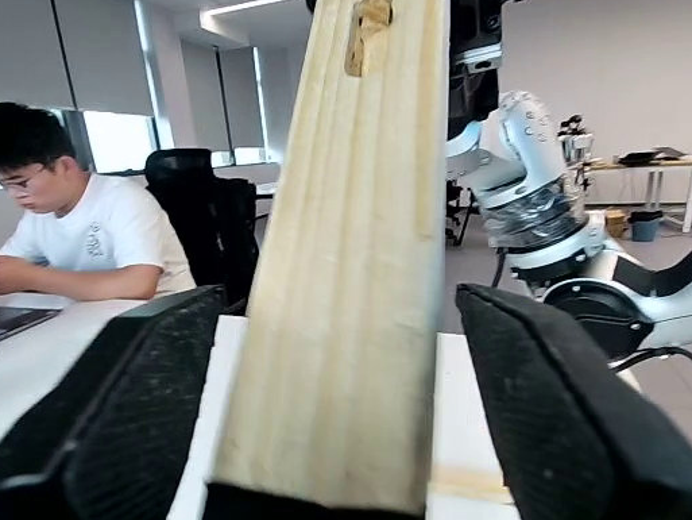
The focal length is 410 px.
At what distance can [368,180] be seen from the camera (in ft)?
0.308

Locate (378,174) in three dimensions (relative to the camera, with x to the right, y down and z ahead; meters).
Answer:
(0.007, -0.019, 0.094)

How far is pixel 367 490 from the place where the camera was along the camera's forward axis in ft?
0.223

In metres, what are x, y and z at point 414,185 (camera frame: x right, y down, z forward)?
(0.015, -0.016, 0.092)

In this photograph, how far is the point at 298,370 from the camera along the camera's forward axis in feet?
0.254

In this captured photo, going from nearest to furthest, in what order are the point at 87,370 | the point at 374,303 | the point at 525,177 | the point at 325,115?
the point at 87,370 → the point at 374,303 → the point at 325,115 → the point at 525,177

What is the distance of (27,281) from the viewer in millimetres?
935

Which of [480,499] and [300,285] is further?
[480,499]

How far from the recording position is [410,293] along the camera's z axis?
0.082 m

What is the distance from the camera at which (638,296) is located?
0.343 m

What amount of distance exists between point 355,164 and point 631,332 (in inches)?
13.53

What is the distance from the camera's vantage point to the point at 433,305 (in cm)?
8.1

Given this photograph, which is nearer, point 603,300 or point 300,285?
point 300,285

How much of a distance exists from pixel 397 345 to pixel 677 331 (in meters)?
0.369

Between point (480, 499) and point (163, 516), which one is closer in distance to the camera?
point (163, 516)

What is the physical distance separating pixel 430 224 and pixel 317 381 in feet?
0.131

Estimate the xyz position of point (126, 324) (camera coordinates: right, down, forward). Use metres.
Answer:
(-0.039, 0.011, 0.071)

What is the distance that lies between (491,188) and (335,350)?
0.302 metres

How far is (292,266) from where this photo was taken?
8.8 centimetres

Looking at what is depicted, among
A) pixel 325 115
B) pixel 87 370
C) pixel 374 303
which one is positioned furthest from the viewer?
pixel 325 115

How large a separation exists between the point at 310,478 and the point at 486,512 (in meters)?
0.354

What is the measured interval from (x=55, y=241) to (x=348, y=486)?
1331 millimetres

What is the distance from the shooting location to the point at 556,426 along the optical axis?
0.216ft
